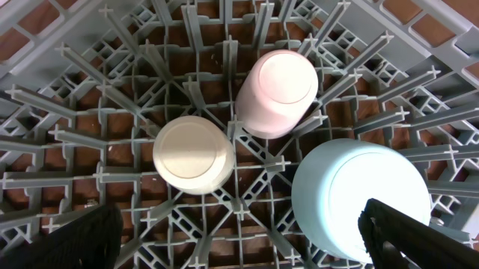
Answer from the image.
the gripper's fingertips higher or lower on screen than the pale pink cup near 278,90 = Lower.
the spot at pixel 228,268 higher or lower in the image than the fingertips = Lower.
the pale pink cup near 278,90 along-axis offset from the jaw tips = 13 cm.
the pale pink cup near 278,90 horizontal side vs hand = Right.
